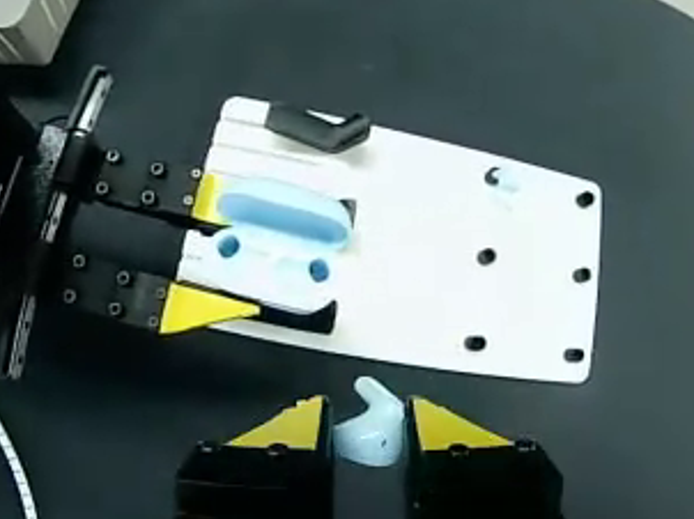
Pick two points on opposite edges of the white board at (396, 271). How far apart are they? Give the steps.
Actual size ≈ 15.8 cm
Endpoints: (378, 360), (423, 139)
Size in pixels = √((423 − 378)² + (360 − 139)²) = 226 px
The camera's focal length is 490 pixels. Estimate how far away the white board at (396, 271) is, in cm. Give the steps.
Distance = focal length × actual size ÷ size in pixels = 490 × 15.8 ÷ 226 = 34.3 cm
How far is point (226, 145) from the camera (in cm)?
32.1
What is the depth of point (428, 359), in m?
0.308
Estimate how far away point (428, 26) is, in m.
0.386
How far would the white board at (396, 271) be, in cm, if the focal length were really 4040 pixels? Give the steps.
Distance = focal length × actual size ÷ size in pixels = 4040 × 15.8 ÷ 226 = 282.4 cm
